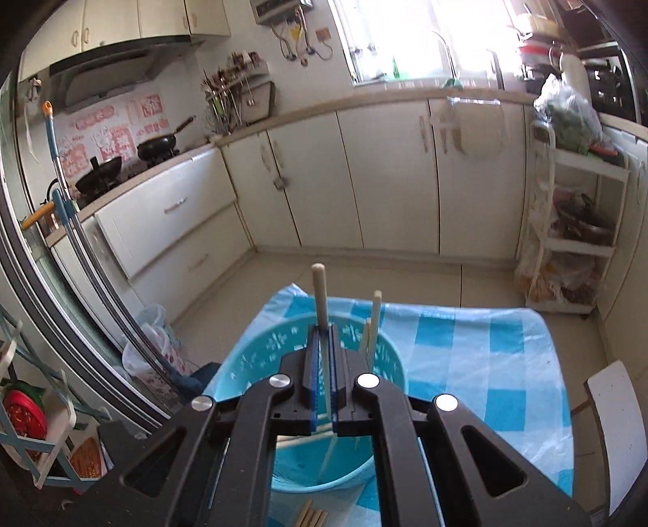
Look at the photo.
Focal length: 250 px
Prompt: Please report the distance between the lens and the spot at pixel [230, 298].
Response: 1.282 m

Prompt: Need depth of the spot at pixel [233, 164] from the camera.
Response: 1.215 m

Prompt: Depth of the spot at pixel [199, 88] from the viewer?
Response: 1.343 m

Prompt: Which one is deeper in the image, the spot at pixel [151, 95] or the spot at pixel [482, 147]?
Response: the spot at pixel [151, 95]

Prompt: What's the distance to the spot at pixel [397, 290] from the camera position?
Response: 1.032 m

